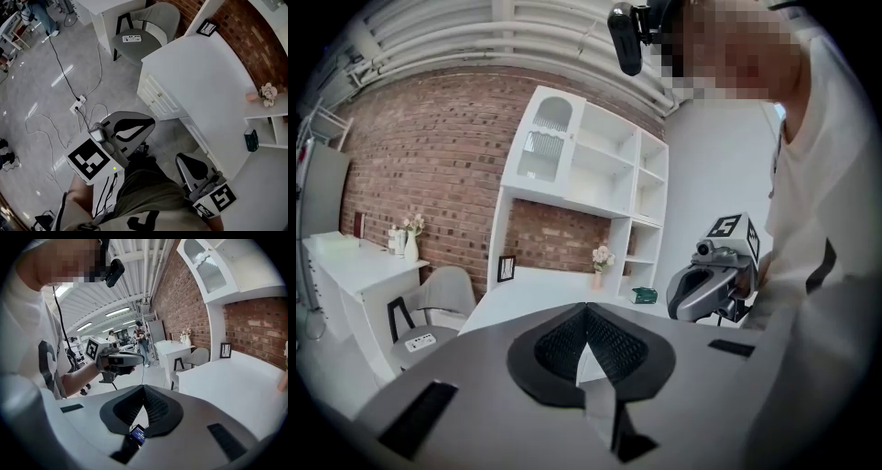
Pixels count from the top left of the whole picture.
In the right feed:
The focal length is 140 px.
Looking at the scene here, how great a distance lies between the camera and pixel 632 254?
1.131 meters

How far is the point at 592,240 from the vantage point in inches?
41.51

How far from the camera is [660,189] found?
3.033 ft

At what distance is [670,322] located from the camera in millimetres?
60

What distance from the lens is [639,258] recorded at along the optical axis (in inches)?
37.30

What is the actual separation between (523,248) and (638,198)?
97.1 cm

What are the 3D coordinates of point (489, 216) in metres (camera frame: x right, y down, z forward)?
(-0.640, -0.119, 0.797)

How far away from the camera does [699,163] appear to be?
895mm

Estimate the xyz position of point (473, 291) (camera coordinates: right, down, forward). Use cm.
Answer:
(-79.8, 40.5, 77.5)

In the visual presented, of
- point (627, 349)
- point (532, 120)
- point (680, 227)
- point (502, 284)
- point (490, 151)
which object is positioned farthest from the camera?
point (680, 227)

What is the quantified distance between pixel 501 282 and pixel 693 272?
87.7 centimetres

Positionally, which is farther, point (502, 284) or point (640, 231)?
point (640, 231)

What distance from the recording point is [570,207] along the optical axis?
0.842m

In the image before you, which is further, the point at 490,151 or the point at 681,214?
the point at 681,214

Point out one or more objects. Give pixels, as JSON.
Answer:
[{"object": "arched glass cabinet door", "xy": [546, 138]}]

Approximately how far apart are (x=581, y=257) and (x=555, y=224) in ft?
1.054

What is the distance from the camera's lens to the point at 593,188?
0.950 m

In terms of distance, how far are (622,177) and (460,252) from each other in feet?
4.012
